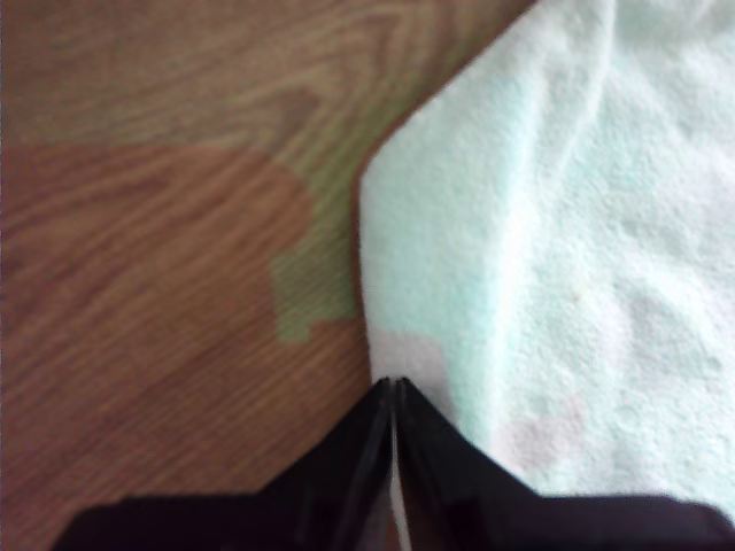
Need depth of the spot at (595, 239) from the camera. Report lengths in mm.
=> ~170 mm.
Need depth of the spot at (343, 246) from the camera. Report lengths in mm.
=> ~154 mm.
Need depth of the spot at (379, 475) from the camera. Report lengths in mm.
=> ~105 mm.
